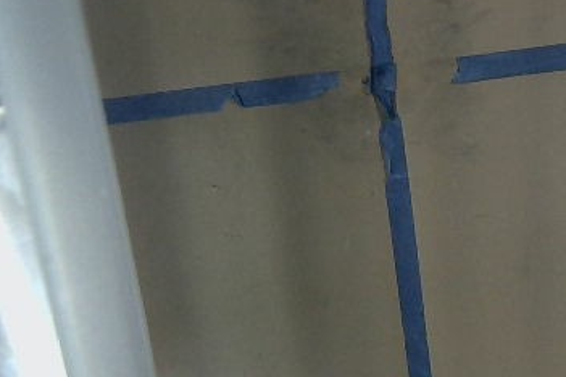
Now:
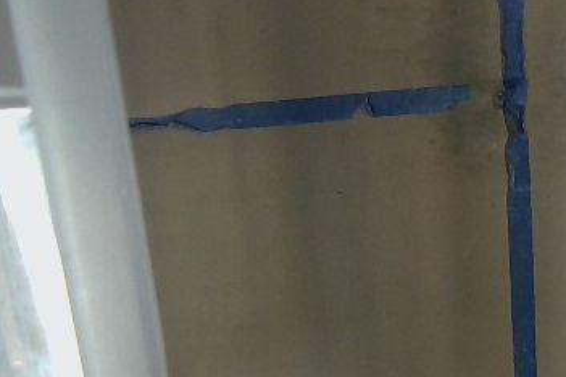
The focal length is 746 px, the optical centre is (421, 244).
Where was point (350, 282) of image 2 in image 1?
[233, 276]
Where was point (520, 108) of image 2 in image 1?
[390, 94]
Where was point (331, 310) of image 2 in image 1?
[216, 304]
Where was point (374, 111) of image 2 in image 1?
[243, 102]
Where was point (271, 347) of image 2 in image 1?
[159, 344]
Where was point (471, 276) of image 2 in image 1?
[355, 264]
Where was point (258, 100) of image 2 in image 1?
[124, 95]
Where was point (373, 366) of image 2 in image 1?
[263, 359]
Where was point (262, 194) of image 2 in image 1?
[135, 190]
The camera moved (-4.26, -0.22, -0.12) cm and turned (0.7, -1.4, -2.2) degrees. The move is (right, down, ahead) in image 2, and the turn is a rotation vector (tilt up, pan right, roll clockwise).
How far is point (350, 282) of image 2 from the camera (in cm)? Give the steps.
In image 1: (233, 276)
Lens distortion: small
Corrected for the turn = (233, 276) rotated by (-0.7, 1.4, 2.2) degrees = (251, 278)
Disparity in x = 251 - 350 = -99 px
Pixels from centre = 251 - 421 = -170 px
Depth = (focal length * move right - pixels from centre * move ahead) / disparity = (746 * (-4.26) - (-170) * (-0.12)) / (-99) = (-3177.96 - 20.4) / (-99) = -3198.36 / (-99) = 32.3 cm
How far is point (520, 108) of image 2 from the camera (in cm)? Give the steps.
In image 1: (390, 94)
Lens distortion: small
Corrected for the turn = (390, 94) rotated by (-0.7, 1.4, 2.2) degrees = (414, 103)
Disparity in x = 414 - 520 = -106 px
Pixels from centre = 414 - 421 = -7 px
Depth = (focal length * move right - pixels from centre * move ahead) / disparity = (746 * (-4.26) - (-7) * (-0.12)) / (-106) = (-3177.96 - 0.84) / (-106) = -3178.8 / (-106) = 30.0 cm
